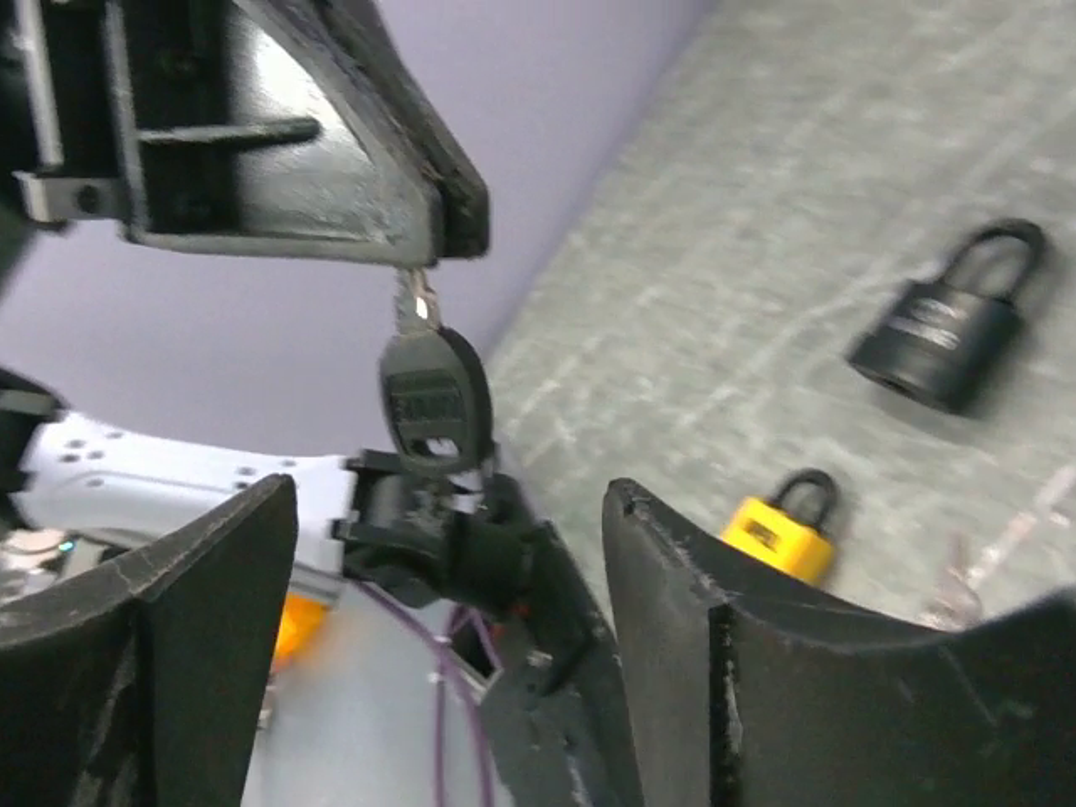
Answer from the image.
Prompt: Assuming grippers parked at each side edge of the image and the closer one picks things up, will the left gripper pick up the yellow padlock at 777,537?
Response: no

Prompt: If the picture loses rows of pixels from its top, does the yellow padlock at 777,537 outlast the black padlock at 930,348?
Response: yes

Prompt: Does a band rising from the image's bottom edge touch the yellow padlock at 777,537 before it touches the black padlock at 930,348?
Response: yes

